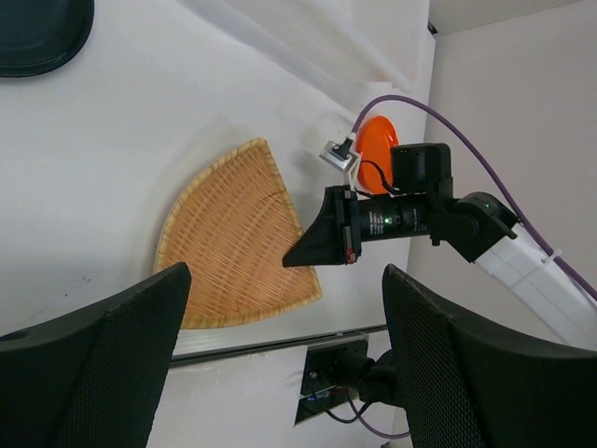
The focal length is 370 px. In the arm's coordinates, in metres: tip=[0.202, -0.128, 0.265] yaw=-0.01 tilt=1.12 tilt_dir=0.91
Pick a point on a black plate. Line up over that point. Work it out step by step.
Black plate: at (44, 33)
Where the gripper would land: (59, 229)
Offset right in the picture ≈ -0.010 m
Offset up in the picture ≈ 0.154 m
Picture right, in the arm's axes = (cos(yaw), sin(yaw)) = (cos(-0.01), sin(-0.01)) = (1.000, -0.010)
Picture up, in the arm's axes = (-sin(yaw), cos(yaw)) = (0.010, 1.000)
Move = offset right × picture right + offset up × picture up = -0.010 × (1.000, -0.010) + 0.154 × (0.010, 1.000) = (-0.008, 0.154) m
Target = tip + move = (0.202, -0.128) + (-0.008, 0.154) = (0.194, 0.026) m
Length of the move = √((-0.008)² + 0.154²) = 0.154 m
Lined up already (within 0.02 m)? 0.154 ≥ 0.02, so no
